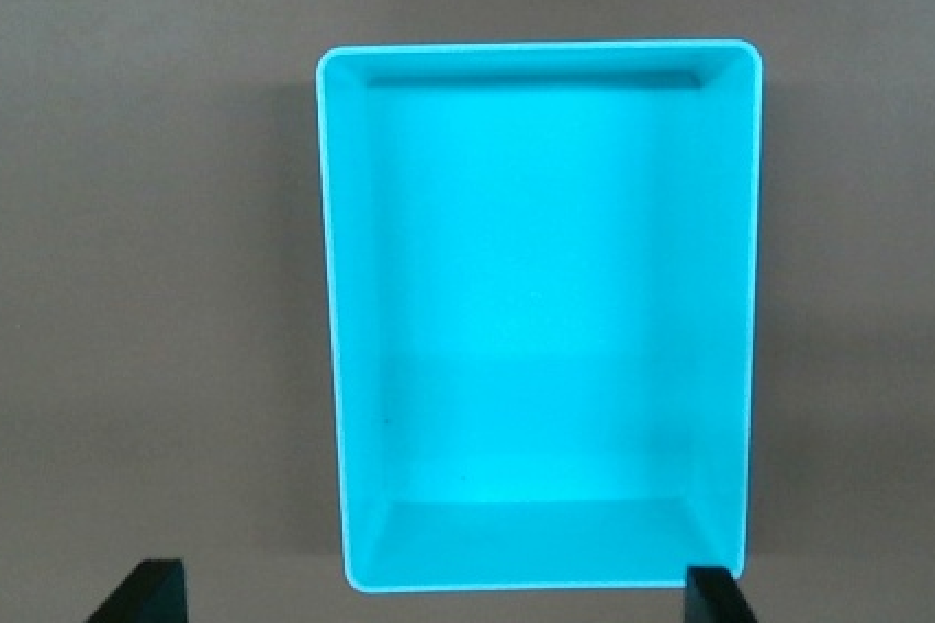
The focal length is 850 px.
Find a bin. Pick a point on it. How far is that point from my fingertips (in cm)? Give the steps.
Where the fingertips would meet: at (443, 584), depth ~ 16.4 cm
Bin: at (538, 319), depth ~ 57.4 cm
Ahead = object depth - fingertip depth = 57.4 - 16.4 = 41.0 cm
Right of the fingertips ~ 3.7 cm
Down from the fingertips ~ -3.0 cm
Straight-line distance = sqrt(ahead**2 + right**2 + down**2) = sqrt(41.0**2 + 3.7**2 + (-3.0)**2) = 41.3 cm
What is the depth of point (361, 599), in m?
0.614
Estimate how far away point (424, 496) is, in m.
0.593
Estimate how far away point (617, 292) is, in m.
0.571
